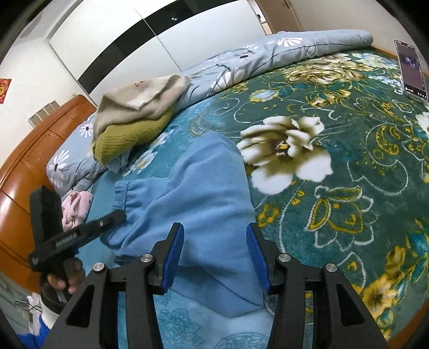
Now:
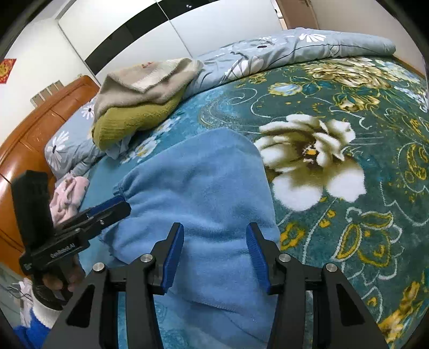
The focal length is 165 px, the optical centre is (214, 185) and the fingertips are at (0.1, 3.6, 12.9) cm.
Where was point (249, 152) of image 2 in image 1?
[232, 154]
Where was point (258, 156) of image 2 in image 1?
[240, 156]
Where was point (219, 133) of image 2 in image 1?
[207, 141]
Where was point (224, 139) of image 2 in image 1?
[212, 146]
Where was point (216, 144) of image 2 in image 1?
[205, 151]
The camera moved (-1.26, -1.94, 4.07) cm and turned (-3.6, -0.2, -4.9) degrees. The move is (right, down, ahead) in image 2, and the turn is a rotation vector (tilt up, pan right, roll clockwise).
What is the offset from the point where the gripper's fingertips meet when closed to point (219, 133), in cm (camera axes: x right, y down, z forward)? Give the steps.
In image 1: (207, 141)
Lens distortion: small
With the camera's turn undone = (207, 141) rotated by (3.6, 0.2, 4.9) degrees = (212, 129)
Disparity in x = 212 - 219 = -7 px, too small to triangulate
Depth by eye ≈ 15.6 cm
Right of the camera = (x - centre x) * depth / focal length = (219 - 214) * 15.6 / 165 = 0.5 cm
Down from the camera = (y - centre y) * depth / focal length = (133 - 185) * 15.6 / 165 = -4.9 cm
From the fingertips = (right, down, depth) - fingertips = (0.5, -4.9, 15.6) - (0.1, 3.6, 12.9) = (0.4, -8.5, 2.7) cm
If I closed now, would that point be between the fingertips? no
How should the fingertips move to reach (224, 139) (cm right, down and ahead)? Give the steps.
In image 1: (212, 146)
Lens distortion: too large to triangulate
Depth by eye ≈ 15.1 cm
Right of the camera = (x - centre x) * depth / focal length = (224 - 214) * 15.1 / 165 = 0.9 cm
Down from the camera = (y - centre y) * depth / focal length = (139 - 185) * 15.1 / 165 = -4.2 cm
From the fingertips = (right, down, depth) - fingertips = (0.9, -4.2, 15.1) - (0.1, 3.6, 12.9) = (0.8, -7.8, 2.2) cm
If I closed now, would that point be between the fingertips? no
